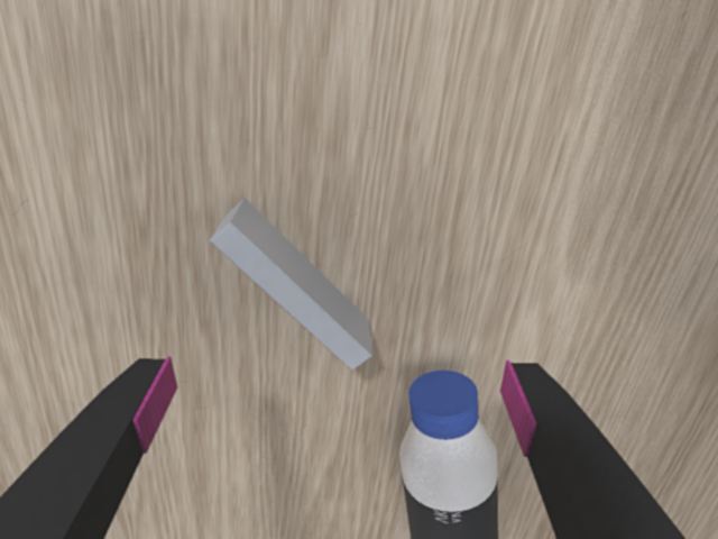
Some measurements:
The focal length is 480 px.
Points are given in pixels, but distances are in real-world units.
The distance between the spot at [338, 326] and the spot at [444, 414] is 5.9 cm.
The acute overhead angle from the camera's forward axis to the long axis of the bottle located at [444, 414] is 4°.
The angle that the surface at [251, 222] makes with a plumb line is 0°.
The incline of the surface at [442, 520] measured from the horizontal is 19°.
